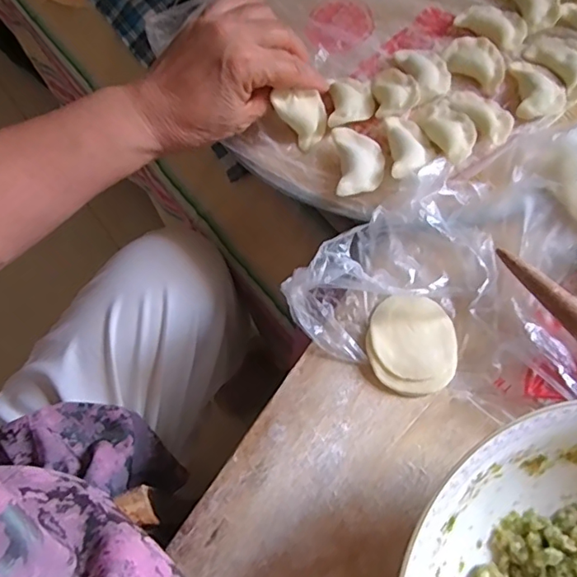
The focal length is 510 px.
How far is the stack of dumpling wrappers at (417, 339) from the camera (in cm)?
32.5
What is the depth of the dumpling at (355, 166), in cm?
36.5
